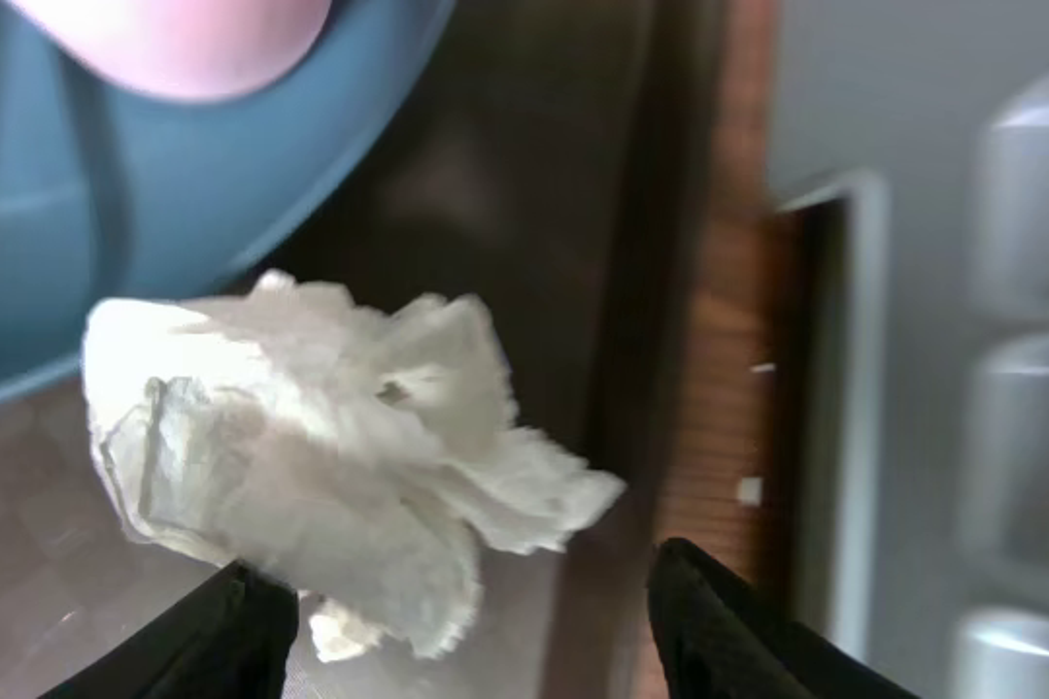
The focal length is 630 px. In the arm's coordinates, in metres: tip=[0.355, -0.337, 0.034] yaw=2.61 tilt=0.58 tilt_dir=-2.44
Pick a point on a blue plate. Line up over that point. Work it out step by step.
Blue plate: at (70, 193)
Where the gripper would land: (453, 565)
Error right in the image ≈ -0.071 m
Error up in the image ≈ 0.067 m
Image right, in the arm's axes = (cos(yaw), sin(yaw)) = (cos(2.61), sin(2.61)) = (-0.862, 0.507)
Image up, in the arm's axes = (-sin(yaw), cos(yaw)) = (-0.507, -0.862)
Move = error right · image right + error up · image up = -0.071 · (-0.862, 0.507) + 0.067 · (-0.507, -0.862) = (0.027, -0.094) m
Target = tip + move = (0.355, -0.337) + (0.027, -0.094) = (0.382, -0.431) m
Length of the move = √(0.027² + (-0.094)²) = 0.098 m
Lined up before moving (within 0.02 m)? 0.098 ≥ 0.02, so no
